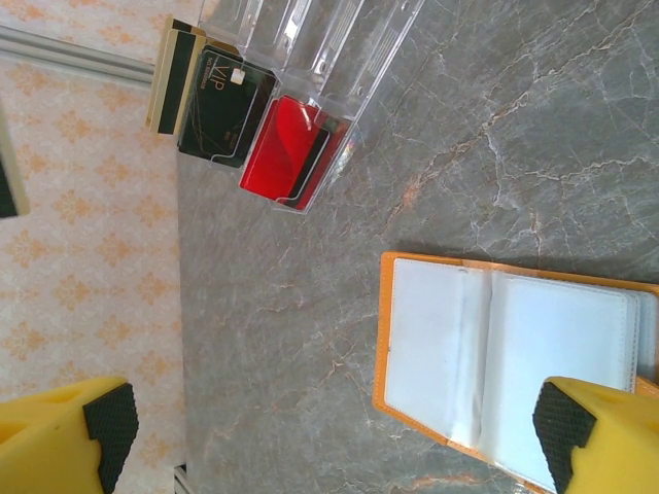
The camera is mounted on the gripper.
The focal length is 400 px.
How far does the open card holder at <535, 339> lie from the point of view of this shot?
Answer: ~180 mm
checking depth order, the spot at pixel <423, 375> or the spot at pixel <637, 287> nearer the camera?
Answer: the spot at pixel <637, 287>
Report the depth value at the spot at pixel <201, 478>.
Answer: ~601 mm
Need depth of the spot at pixel <396, 157> from the camera.
Answer: ~267 mm
depth check: the spot at pixel <71, 317> vs the spot at pixel <579, 119>, which is farther
Answer: the spot at pixel <71, 317>
